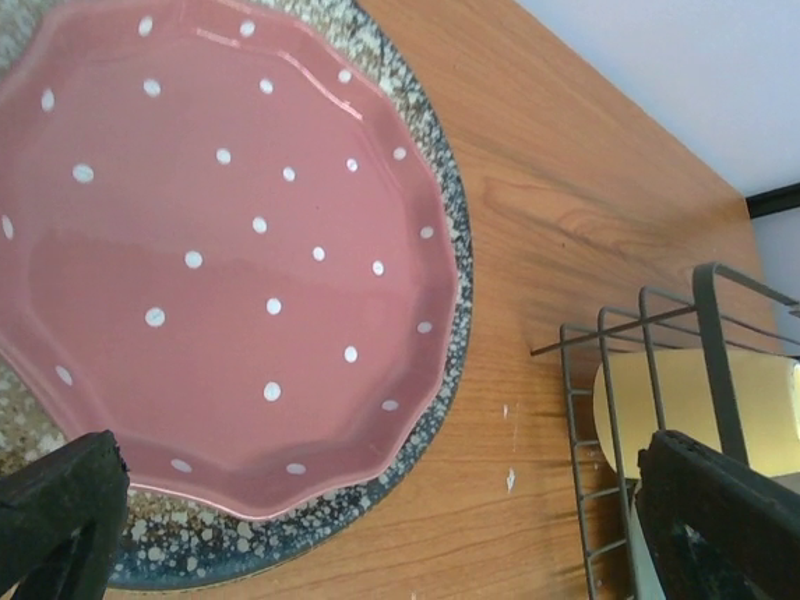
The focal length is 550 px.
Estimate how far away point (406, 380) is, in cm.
24.0
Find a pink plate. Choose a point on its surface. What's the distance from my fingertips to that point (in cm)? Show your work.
Where the fingertips would meet: pixel (378, 466), depth ≈ 9.5 cm
Pink plate: pixel (212, 268), depth ≈ 19.7 cm
Forward = object depth - fingertip depth = 19.7 - 9.5 = 10.2 cm
Right of the fingertips ≈ -5.8 cm
Down from the fingertips ≈ -3.4 cm
Total distance = √(forward² + right² + down²) = √(10.2² + (-5.8)² + (-3.4)²) = 12.2 cm
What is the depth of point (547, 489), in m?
0.33
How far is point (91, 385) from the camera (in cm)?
16.1
